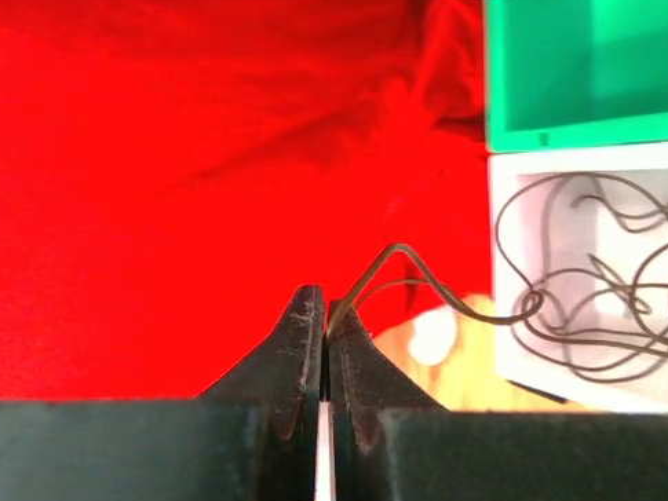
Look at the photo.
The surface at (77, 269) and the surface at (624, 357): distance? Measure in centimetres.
Approximately 30.2 centimetres.
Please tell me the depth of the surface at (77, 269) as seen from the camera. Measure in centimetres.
Approximately 33.8 centimetres.
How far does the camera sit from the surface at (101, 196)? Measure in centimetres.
Approximately 30.9 centimetres.
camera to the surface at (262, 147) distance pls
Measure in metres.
Approximately 0.368 metres.
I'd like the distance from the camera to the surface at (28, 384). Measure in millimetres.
Approximately 391 millimetres.
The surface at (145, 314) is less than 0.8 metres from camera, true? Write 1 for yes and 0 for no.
1
